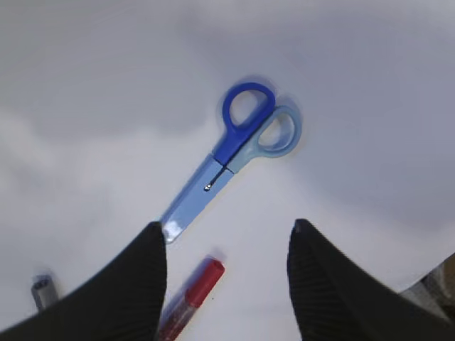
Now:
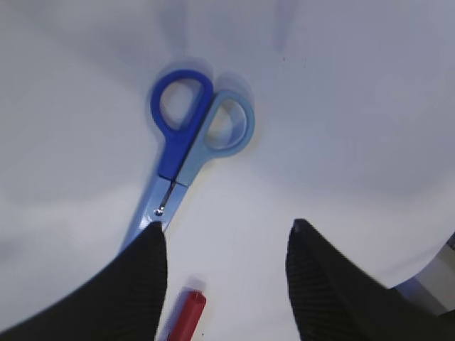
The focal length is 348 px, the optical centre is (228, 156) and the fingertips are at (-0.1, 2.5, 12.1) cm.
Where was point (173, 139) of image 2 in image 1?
[233, 133]
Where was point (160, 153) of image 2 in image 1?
[219, 142]
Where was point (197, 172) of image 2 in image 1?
[245, 164]
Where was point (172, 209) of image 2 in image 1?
[217, 188]
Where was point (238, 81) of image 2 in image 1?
[295, 102]
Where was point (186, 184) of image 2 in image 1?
[234, 171]
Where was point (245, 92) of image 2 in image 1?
[298, 111]
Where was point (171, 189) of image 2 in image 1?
[221, 172]
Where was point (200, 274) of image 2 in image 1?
[224, 247]
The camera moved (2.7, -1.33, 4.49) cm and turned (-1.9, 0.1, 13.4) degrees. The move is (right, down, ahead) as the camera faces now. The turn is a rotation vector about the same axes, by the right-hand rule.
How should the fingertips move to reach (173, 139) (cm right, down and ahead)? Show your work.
In image 1: (233, 133)
Lens distortion: small
With the camera's turn undone = (233, 133) rotated by (1.9, -0.1, -13.4) degrees = (226, 121)
Shift in x = 226 − 173 = 53 px
Pixels from centre = 226 − 228 = -2 px
Depth = (focal length × move right − pixels from centre × move ahead) ÷ shift = (348 × 2.7 − (-2) × 4.49) ÷ 53 = (939.6 − (-8.98)) ÷ 53 = 948.58 ÷ 53 = 17.9 cm
Right of the camera = (x − centre x) × depth ÷ focal length = (173 − 228) × 17.9 ÷ 348 = -2.8 cm
Down from the camera = (y − centre y) × depth ÷ focal length = (139 − 156) × 17.9 ÷ 348 = -0.9 cm
Offset = (right, down, depth) − fingertips = (-2.8, -0.9, 17.9) − (-0.1, 2.5, 12.1) = (-2.7, -3.4, 5.8) cm
Would the fingertips close on that exact spot? no
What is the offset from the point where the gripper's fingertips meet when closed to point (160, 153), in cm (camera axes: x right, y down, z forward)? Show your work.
In image 1: (219, 142)
Lens distortion: small
With the camera's turn undone = (219, 142) rotated by (1.9, -0.1, -13.4) degrees = (214, 133)
Shift in x = 214 − 160 = 54 px
Pixels from centre = 214 − 228 = -14 px
Depth = (focal length × move right − pixels from centre × move ahead) ÷ shift = (348 × 2.7 − (-14) × 4.49) ÷ 54 = (939.6 − (-62.86)) ÷ 54 = 1002.46 ÷ 54 = 18.6 cm
Right of the camera = (x − centre x) × depth ÷ focal length = (160 − 228) × 18.6 ÷ 348 = -3.6 cm
Down from the camera = (y − centre y) × depth ÷ focal length = (153 − 156) × 18.6 ÷ 348 = -0.2 cm
Offset = (right, down, depth) − fingertips = (-3.6, -0.2, 18.6) − (-0.1, 2.5, 12.1) = (-3.5, -2.7, 6.5) cm
Would the fingertips close on that exact spot? no
